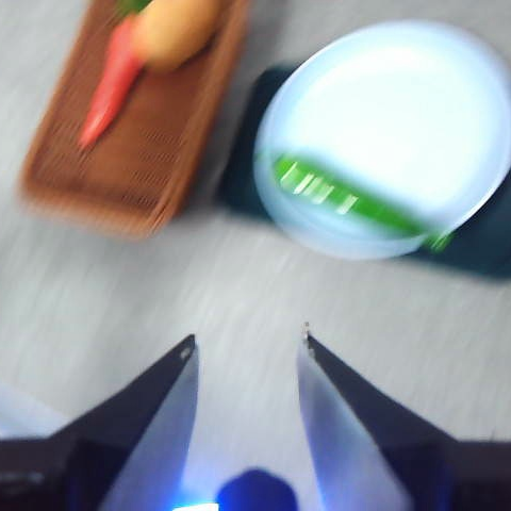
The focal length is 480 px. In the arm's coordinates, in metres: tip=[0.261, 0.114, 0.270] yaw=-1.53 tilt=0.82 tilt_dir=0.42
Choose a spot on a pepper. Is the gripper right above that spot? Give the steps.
Pepper: pixel (352, 198)
Spot straight below the gripper: (373, 408)
Gap right in the picture ~ 0.003 m
Gap up in the picture ~ 0.156 m
Picture right, in the arm's axes = (cos(yaw), sin(yaw)) = (cos(-1.53), sin(-1.53)) = (0.041, -0.999)
Picture up, in the arm's axes = (-sin(yaw), cos(yaw)) = (0.999, 0.041)
Move = gap right * picture right + gap up * picture up = 0.003 * (0.041, -0.999) + 0.156 * (0.999, 0.041) = (0.156, 0.003) m
Target = tip + move = (0.261, 0.114) + (0.156, 0.003) = (0.417, 0.117) m
Length of the move = sqrt(0.156**2 + 0.003**2) = 0.156 m
Lined up (within 0.02 m)? 0.156 >= 0.02, so no
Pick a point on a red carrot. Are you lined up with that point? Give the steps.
Red carrot: pixel (110, 87)
Spot straight below the gripper: (373, 408)
Gap right in the picture ~ -0.229 m
Gap up in the picture ~ 0.316 m
Picture right, in the arm's axes = (cos(yaw), sin(yaw)) = (cos(-1.53), sin(-1.53)) = (0.041, -0.999)
Picture up, in the arm's axes = (-sin(yaw), cos(yaw)) = (0.999, 0.041)
Move = gap right * picture right + gap up * picture up = -0.229 * (0.041, -0.999) + 0.316 * (0.999, 0.041) = (0.306, 0.242) m
Target = tip + move = (0.261, 0.114) + (0.306, 0.242) = (0.567, 0.356) m
Length of the move = sqrt(0.306**2 + 0.242**2) = 0.390 m
Lined up (within 0.02 m)? 0.390 >= 0.02, so no
